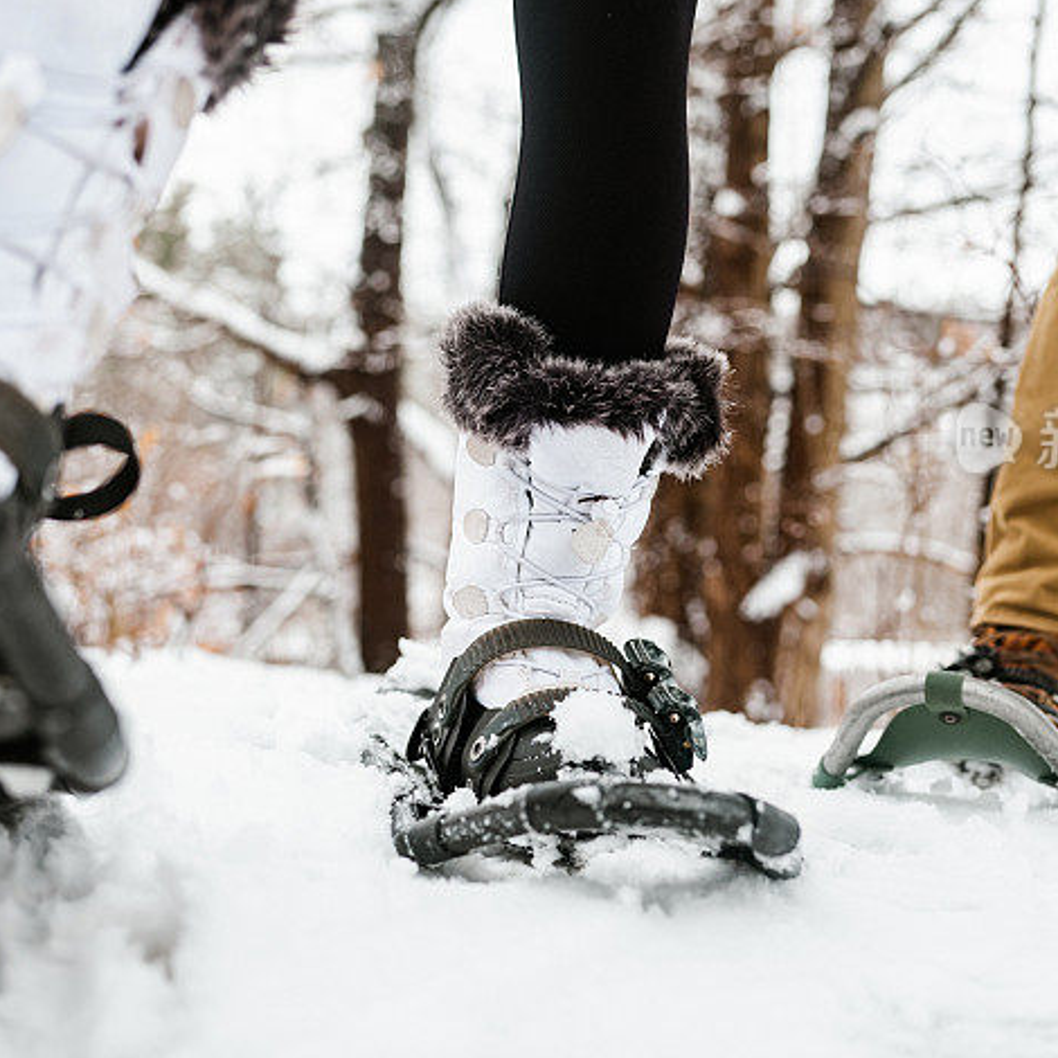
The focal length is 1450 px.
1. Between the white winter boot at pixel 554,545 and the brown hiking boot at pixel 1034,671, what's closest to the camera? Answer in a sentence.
Looking at the white winter boot at pixel 554,545 and the brown hiking boot at pixel 1034,671, what sits nearer the lens is the white winter boot.
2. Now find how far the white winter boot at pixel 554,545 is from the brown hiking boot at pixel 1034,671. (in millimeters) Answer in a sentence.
The brown hiking boot at pixel 1034,671 and the white winter boot at pixel 554,545 sit about 425 millimeters from each other.
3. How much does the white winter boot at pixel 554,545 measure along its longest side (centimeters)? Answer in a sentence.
Along its longest axis, the white winter boot at pixel 554,545 measures 27.1 centimeters.
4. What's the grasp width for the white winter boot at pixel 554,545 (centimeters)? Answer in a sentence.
For the white winter boot at pixel 554,545, the width is 11.0 centimeters.
